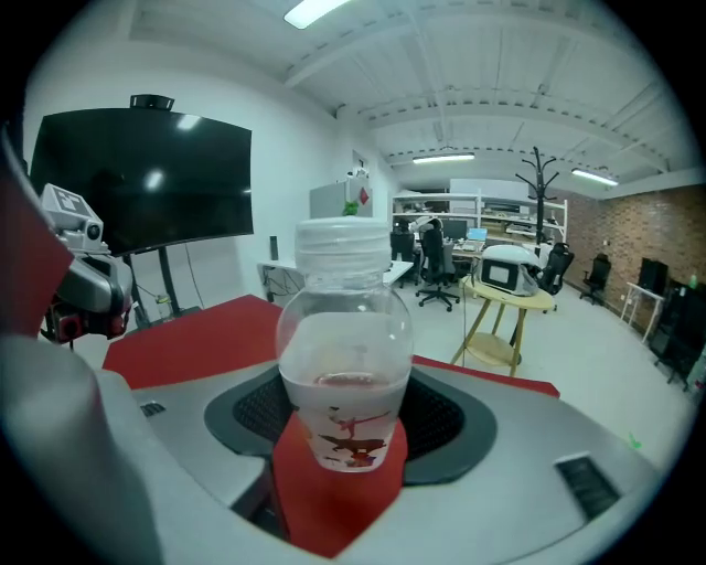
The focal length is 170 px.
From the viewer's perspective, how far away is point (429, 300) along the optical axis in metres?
2.35

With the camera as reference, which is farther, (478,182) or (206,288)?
(478,182)

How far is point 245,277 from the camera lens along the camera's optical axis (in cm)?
131.3

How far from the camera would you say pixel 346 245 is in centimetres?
6.2

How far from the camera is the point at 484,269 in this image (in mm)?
847

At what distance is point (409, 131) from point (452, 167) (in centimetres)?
163.5

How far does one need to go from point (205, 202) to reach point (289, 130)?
4.401ft

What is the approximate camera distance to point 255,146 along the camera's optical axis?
1117mm

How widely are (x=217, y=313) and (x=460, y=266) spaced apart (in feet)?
9.35

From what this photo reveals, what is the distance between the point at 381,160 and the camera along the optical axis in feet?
10.46

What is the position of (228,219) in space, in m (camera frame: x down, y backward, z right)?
(-0.358, -0.804, -0.706)

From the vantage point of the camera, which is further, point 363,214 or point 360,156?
point 360,156

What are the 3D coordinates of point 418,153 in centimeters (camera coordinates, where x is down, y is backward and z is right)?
(-288.7, -310.6, 151.9)

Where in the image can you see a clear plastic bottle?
(344, 354)

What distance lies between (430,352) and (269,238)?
71.31 inches

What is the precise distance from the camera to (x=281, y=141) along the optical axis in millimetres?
1313

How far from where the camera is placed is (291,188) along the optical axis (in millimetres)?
1547

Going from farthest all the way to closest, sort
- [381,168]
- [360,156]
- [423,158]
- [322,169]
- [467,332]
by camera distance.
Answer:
[381,168]
[423,158]
[360,156]
[322,169]
[467,332]
